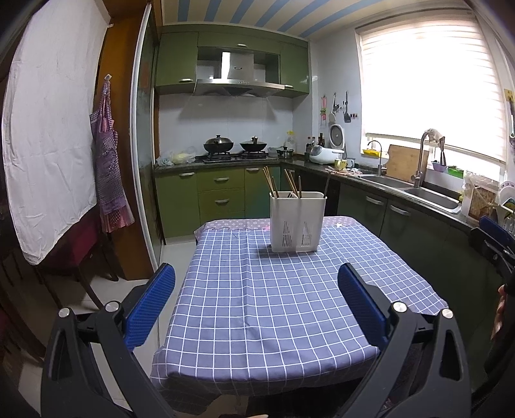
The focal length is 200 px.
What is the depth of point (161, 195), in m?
1.749
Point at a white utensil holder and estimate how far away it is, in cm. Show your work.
Pixel: (295, 219)
Edges: (270, 222), (322, 221)
Size in the image = √((322 − 270)² + (222 − 221)²) = 52 px
True size ≈ 14.1 cm
Distance from the camera = focal length × true size ÷ size in the image = 200 × 14.1 ÷ 52 = 54.2 cm
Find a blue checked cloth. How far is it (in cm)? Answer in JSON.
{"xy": [260, 321], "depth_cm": 31.9}
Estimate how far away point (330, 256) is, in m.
0.511
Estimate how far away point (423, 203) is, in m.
0.711
